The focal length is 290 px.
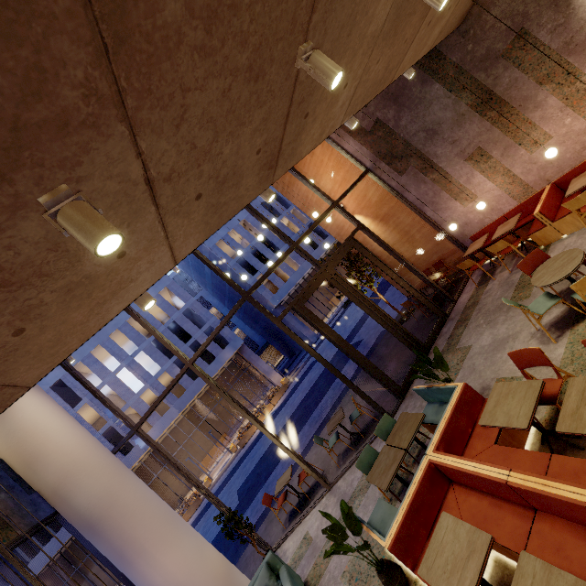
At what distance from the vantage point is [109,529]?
5.48 meters

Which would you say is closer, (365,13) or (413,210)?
(365,13)

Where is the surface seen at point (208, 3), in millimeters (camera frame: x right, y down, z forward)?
(-388, -1328, 1343)

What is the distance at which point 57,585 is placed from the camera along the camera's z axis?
2503 cm

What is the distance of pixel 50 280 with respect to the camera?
5.65ft

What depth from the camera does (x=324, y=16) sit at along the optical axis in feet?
6.92

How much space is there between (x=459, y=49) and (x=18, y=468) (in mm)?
12229

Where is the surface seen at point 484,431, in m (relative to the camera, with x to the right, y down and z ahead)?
(2.56, 1.85, 3.91)

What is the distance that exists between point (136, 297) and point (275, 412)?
22382 mm

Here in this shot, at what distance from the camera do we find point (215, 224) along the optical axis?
303 cm

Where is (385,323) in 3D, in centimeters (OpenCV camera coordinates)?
(249, 82, 784)

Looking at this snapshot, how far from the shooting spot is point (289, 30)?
1917 millimetres

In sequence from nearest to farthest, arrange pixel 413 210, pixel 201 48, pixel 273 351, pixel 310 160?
pixel 201 48
pixel 413 210
pixel 310 160
pixel 273 351

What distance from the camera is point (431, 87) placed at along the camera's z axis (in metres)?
6.99

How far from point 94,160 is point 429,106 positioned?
8343 millimetres

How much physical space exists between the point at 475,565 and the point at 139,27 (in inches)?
170

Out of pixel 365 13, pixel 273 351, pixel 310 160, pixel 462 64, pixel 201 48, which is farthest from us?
pixel 273 351

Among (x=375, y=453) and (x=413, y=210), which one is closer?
(x=375, y=453)

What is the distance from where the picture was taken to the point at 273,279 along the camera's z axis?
33.8 meters

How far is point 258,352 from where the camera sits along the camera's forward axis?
2189 inches

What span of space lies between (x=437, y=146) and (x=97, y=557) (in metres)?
12.8

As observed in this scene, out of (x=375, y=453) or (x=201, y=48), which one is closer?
(x=201, y=48)

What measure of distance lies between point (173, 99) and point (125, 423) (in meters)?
8.15
